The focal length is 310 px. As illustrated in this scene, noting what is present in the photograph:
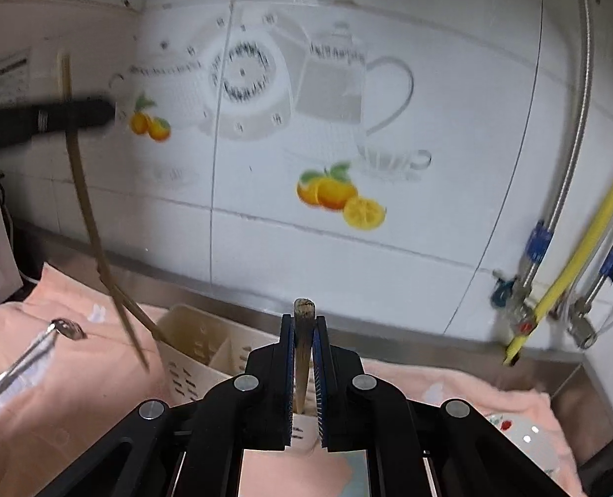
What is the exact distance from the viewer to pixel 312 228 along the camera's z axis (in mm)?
343

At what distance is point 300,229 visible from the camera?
13.66 inches

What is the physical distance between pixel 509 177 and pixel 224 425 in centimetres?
34.3

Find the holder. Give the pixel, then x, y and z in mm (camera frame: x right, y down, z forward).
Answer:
[197, 347], at (-130, 119, 333)

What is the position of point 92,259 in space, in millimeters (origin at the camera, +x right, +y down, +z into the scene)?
(-338, 18, 397)

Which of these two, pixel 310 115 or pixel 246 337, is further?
pixel 246 337

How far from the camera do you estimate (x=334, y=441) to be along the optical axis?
0.064 metres

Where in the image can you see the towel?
[53, 431]

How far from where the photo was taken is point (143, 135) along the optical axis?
0.321m

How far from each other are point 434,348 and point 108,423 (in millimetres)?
441

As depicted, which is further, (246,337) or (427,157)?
(246,337)

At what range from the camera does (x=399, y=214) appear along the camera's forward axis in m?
0.318

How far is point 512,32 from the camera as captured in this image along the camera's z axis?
0.199m

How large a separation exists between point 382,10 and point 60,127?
286 millimetres

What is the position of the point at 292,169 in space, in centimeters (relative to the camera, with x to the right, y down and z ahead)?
(-1.4, -8.4, 31.5)

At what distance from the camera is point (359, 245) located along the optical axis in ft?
1.125

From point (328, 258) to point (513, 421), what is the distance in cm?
39.4

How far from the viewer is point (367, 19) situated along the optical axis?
23.0 centimetres

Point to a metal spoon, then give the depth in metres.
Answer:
[68,328], 0.357 metres

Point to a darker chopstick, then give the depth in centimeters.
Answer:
(301,347), 11.6 centimeters
